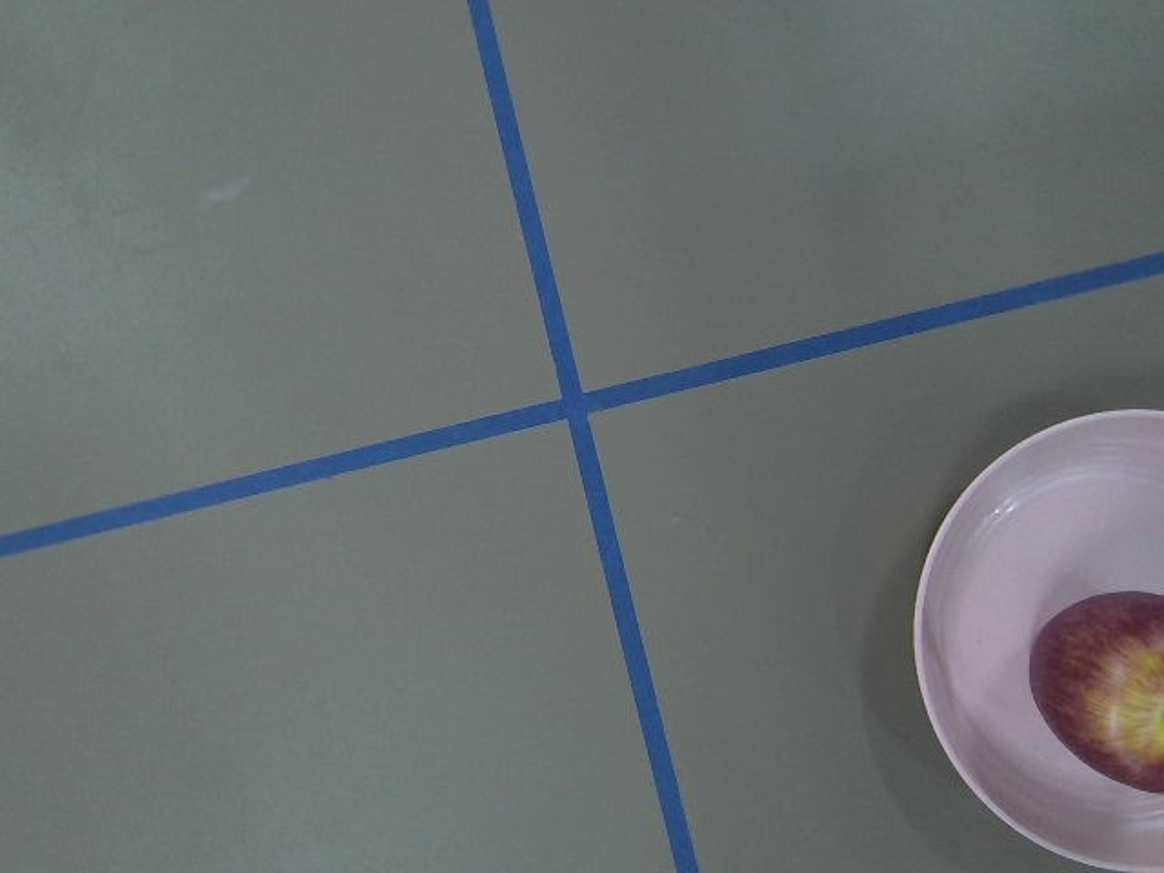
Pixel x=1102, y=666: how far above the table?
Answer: 6.5 centimetres
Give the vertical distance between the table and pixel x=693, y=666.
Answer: 0.0 centimetres
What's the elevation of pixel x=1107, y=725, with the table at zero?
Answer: 6.8 centimetres
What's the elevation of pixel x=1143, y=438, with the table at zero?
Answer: 2.0 centimetres
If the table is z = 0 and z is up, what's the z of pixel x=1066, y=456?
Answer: 1.6 centimetres
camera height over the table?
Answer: 40.3 centimetres
